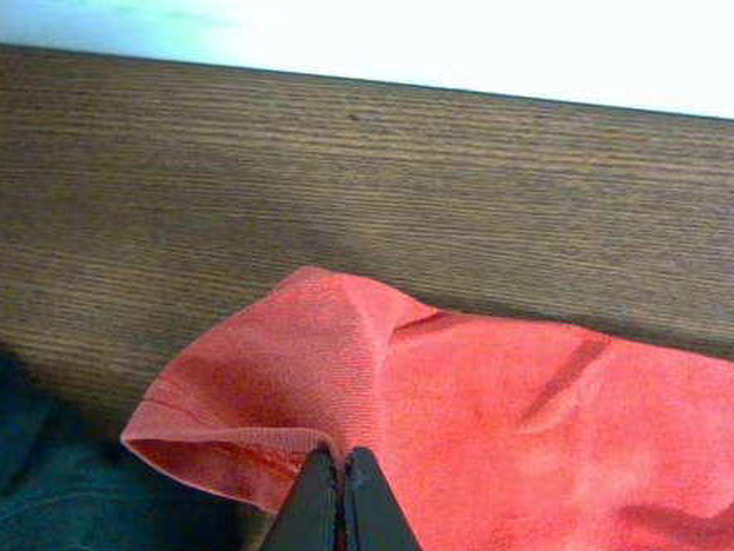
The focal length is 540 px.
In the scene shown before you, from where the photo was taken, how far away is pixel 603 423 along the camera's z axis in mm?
180

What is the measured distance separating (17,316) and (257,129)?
110mm

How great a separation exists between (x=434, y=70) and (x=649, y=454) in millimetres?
154

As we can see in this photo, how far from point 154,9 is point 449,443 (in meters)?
0.175

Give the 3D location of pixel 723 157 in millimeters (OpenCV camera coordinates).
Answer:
(134, -44, 208)

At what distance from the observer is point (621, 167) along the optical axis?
206mm

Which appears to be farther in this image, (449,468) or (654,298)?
(654,298)

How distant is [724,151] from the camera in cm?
20.9

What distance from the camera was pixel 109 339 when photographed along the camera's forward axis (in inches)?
7.36

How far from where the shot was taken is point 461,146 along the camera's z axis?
205 millimetres

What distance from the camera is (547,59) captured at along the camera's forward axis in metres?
0.191

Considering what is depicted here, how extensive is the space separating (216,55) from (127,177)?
0.057 meters

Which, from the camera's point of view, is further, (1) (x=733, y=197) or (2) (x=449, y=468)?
(1) (x=733, y=197)

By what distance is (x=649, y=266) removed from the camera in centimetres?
20.0

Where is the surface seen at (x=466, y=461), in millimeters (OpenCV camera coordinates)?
(32, 60, 175)

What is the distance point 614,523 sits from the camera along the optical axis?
6.81 inches

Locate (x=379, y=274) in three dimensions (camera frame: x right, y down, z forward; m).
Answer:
(0.004, 0.000, 0.195)

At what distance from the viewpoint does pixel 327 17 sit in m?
0.178

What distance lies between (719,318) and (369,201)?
13.3 cm

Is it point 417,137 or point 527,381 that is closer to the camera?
point 527,381

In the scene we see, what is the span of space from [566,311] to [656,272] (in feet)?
0.120
